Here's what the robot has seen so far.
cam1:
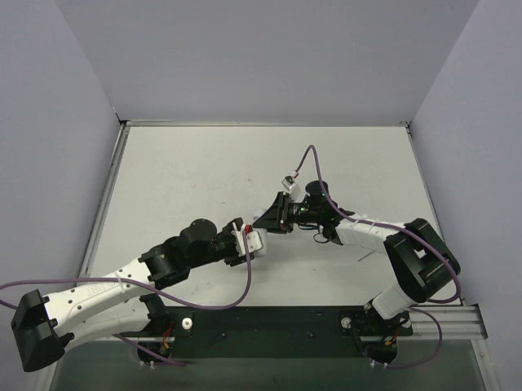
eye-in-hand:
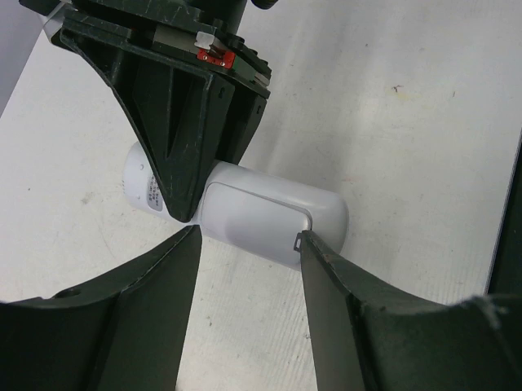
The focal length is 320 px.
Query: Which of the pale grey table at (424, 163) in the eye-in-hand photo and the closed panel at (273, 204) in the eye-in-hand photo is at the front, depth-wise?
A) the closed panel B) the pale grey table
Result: A
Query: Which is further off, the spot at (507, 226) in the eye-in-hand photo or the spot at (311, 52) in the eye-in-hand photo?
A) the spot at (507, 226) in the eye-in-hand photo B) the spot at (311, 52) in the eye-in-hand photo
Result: B
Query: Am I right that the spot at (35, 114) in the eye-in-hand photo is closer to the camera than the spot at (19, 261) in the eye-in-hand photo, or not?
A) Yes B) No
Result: B
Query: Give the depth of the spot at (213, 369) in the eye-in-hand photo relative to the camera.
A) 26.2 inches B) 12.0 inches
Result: B
